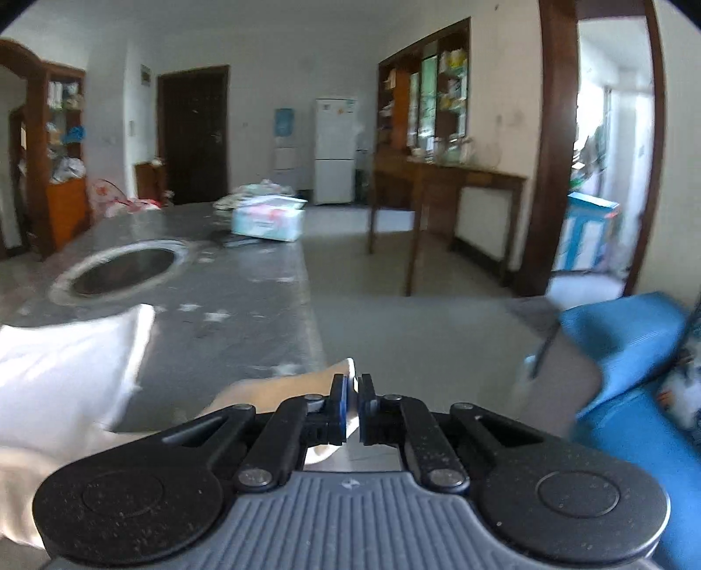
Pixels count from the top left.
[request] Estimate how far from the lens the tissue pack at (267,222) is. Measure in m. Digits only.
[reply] 0.60
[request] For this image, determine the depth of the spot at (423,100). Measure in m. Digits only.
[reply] 3.38
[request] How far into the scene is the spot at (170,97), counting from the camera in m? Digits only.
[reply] 3.29
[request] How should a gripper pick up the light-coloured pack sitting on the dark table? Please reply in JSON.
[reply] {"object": "light-coloured pack on the dark table", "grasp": "hold it by two opposite sides", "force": "gentle, so it isn't crushed", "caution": "check for anything resting on top before lifting"}
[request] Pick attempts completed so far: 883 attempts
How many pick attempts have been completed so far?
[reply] So far, 883 pick attempts have been completed.
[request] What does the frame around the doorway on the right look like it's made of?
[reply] Dark brown wood, by the look of it.
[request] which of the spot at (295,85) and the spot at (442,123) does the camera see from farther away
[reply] spot at (295,85)
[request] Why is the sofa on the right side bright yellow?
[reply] It's blue, not yellow.
